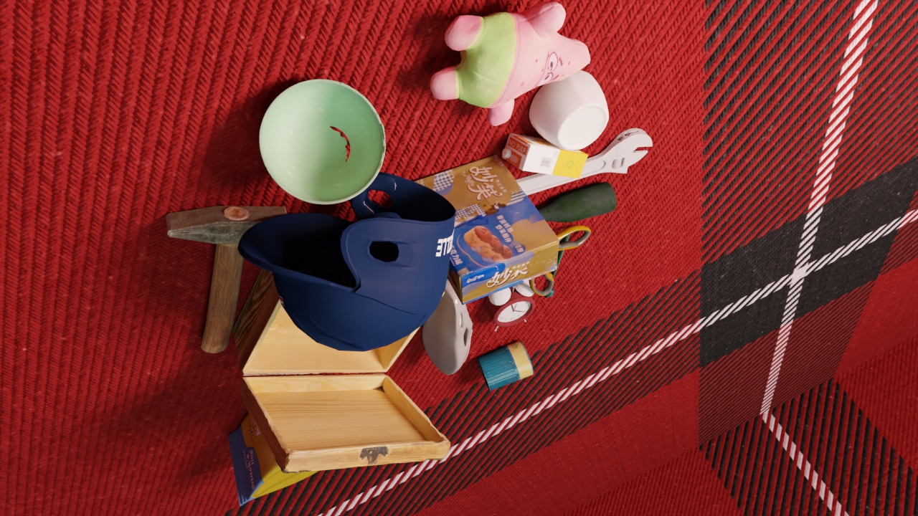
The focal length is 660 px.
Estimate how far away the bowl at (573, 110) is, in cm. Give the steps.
Opposite edges: (531, 125), (605, 96)
Actual size ≈ 11.7 cm
Size in the image = sqrt((605 - 531)^2 + (125 - 96)^2) = 79 px
Depth = focal length * actual size / size in the image = 660 * 11.7 / 79 = 97.7 cm
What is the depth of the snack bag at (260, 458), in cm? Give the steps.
Opposite edges: (244, 418), (310, 476)
Actual size ≈ 16.9 cm
Size in the image = sqrt((310 - 244)^2 + (476 - 418)^2) = 88 px
Depth = focal length * actual size / size in the image = 660 * 16.9 / 88 = 126.7 cm
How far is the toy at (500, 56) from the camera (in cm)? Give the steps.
Opposite edges: (436, 72), (577, 71)
Actual size ≈ 18.4 cm
Size in the image = sqrt((577 - 436)^2 + (72 - 71)^2) = 141 px
Depth = focal length * actual size / size in the image = 660 * 18.4 / 141 = 86.1 cm
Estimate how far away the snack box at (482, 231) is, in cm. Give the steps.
Opposite edges: (471, 162), (514, 285)
Actual size ≈ 19.3 cm
Size in the image = sqrt((514 - 471)^2 + (285 - 162)^2) = 130 px
Depth = focal length * actual size / size in the image = 660 * 19.3 / 130 = 98.0 cm
